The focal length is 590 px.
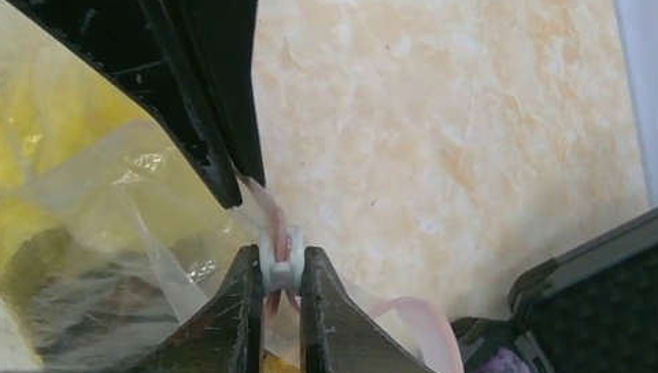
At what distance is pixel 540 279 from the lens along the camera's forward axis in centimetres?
46.6

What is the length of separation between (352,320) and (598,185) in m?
0.571

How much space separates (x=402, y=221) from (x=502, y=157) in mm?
126

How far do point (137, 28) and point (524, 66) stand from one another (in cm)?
53.4

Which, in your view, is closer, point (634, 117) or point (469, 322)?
point (469, 322)

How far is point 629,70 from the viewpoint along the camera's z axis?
0.657 m

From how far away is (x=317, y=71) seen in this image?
45.8 cm

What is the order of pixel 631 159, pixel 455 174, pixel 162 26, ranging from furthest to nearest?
pixel 631 159 → pixel 455 174 → pixel 162 26

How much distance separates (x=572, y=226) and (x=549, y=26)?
197 millimetres

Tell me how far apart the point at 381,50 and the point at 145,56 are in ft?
1.363

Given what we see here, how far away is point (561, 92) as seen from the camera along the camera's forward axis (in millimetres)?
589

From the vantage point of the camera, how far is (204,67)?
0.100 m

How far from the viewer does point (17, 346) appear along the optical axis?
345 millimetres

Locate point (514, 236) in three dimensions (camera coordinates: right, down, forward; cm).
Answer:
(16.6, 4.5, 54.1)

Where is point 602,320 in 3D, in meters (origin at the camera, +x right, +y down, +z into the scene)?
(0.215, 0.105, 0.476)

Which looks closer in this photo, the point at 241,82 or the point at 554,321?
the point at 241,82

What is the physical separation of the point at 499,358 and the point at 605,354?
0.103 meters

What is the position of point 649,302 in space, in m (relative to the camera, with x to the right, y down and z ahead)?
(0.248, 0.090, 0.470)

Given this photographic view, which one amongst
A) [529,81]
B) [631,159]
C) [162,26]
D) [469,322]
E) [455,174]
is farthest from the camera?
[631,159]

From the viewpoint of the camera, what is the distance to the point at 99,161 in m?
0.193

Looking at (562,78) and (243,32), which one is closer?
(243,32)

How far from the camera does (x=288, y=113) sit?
44.3 centimetres

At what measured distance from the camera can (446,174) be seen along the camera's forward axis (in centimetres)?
51.0
